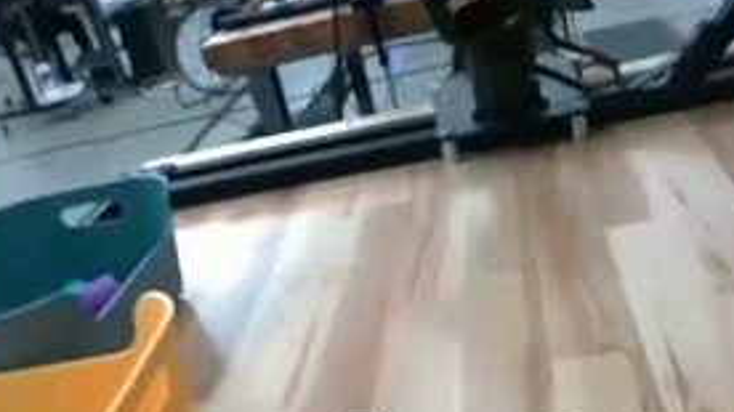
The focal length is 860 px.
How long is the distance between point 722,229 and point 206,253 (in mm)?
374

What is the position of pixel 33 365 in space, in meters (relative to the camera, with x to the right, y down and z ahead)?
(-0.167, 0.080, 0.429)

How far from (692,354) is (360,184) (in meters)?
0.39

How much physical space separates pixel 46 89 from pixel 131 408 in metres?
5.20

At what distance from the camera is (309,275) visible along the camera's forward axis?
0.58 m

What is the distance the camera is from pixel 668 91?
0.71m

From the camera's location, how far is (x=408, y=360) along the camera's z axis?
44.3 cm

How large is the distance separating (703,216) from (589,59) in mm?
275

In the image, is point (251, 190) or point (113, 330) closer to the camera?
point (113, 330)

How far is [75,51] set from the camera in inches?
202.24

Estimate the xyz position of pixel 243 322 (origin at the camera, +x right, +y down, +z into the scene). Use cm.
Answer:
(-7.7, 7.3, 53.4)

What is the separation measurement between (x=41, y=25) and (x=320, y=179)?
15.583 ft

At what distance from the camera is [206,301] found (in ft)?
1.90

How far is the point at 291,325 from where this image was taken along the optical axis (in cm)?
51.8

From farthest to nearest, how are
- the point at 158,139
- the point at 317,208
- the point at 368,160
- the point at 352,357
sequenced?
the point at 158,139, the point at 368,160, the point at 317,208, the point at 352,357

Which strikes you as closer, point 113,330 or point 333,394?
point 333,394

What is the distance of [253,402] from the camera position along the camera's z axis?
17.45 inches

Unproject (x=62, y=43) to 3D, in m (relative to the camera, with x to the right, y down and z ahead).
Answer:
(-1.731, -0.907, 5.109)

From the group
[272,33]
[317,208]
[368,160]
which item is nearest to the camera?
[317,208]

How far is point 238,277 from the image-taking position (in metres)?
0.61

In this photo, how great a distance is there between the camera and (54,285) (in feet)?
2.06

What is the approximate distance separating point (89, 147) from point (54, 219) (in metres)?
4.08

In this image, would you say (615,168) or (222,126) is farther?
(222,126)
